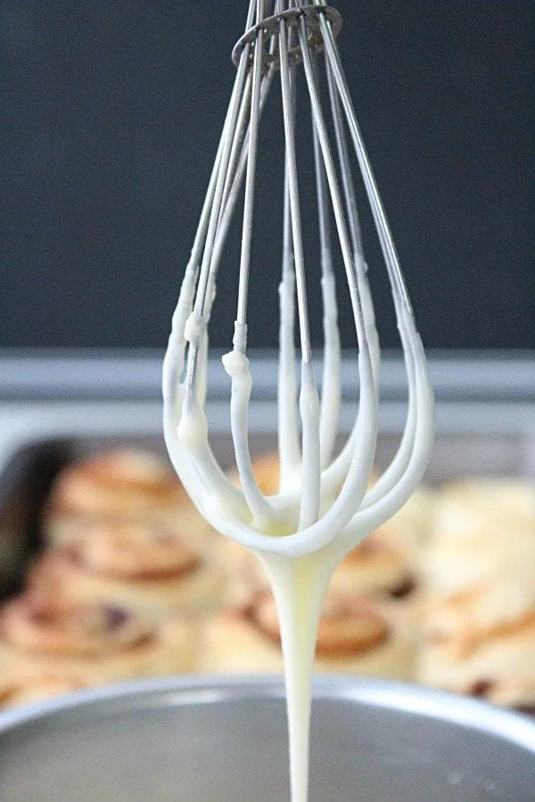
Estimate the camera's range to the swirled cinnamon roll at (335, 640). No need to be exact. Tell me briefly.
Estimated at 0.67 m.
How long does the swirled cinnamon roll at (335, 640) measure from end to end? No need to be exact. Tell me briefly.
It's about 0.08 m long.
